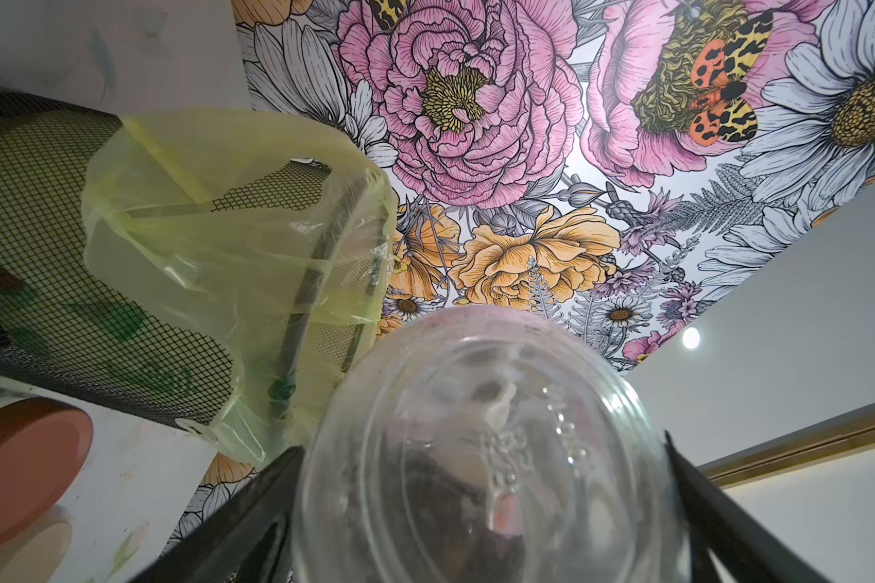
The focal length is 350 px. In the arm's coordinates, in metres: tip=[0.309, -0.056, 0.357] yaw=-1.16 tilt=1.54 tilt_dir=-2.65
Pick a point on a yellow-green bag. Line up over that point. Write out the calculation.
Yellow-green bag: pixel (268, 277)
Where the gripper would land: (328, 425)
Error right in the picture ≈ -0.024 m
Error up in the picture ≈ -0.095 m, after correcting for the viewing angle (in raw pixels, the point is above the landing spot)
Picture right, in the arm's axes = (cos(yaw), sin(yaw)) = (cos(-1.16), sin(-1.16)) = (0.399, -0.917)
Picture up, in the arm's axes = (-sin(yaw), cos(yaw)) = (0.917, 0.399)
Move = error right * picture right + error up * picture up = -0.024 * (0.399, -0.917) + (-0.095) * (0.917, 0.399) = (-0.097, -0.016) m
New position = tip + move = (0.309, -0.056) + (-0.097, -0.016) = (0.212, -0.072) m
Distance to move = sqrt((-0.097)^2 + (-0.016)^2) = 0.098 m
Lined up before the move (within 0.02 m)? 0.098 >= 0.02, so no
